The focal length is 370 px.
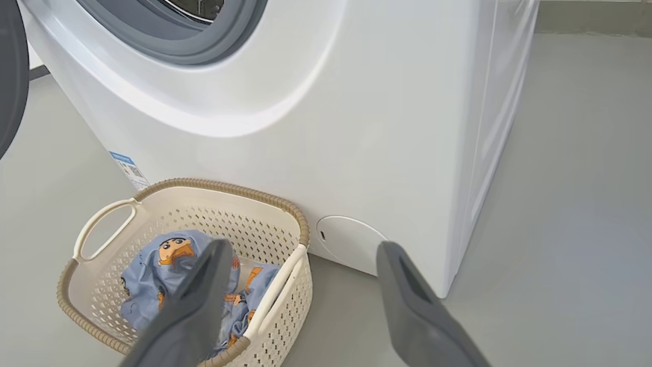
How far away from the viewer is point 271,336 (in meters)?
0.34

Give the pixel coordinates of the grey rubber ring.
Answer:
(244,28)

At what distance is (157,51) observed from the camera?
1.243 ft

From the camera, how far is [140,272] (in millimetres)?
394

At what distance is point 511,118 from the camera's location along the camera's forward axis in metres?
0.59

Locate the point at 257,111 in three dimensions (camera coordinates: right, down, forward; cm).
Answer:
(-6.9, -7.2, 36.3)

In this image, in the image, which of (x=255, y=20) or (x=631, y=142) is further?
(x=631, y=142)

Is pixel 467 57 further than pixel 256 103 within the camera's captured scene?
No

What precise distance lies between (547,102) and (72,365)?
0.84 meters

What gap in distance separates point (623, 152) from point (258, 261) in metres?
0.55

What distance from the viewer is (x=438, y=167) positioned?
28.7 cm

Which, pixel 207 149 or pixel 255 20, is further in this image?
pixel 207 149

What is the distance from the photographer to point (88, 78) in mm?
452

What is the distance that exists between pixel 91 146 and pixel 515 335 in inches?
37.36

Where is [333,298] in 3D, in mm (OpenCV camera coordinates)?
(9, 145, 461)

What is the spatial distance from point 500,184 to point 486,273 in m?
0.16

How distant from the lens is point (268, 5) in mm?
282

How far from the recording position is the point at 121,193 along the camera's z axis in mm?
703
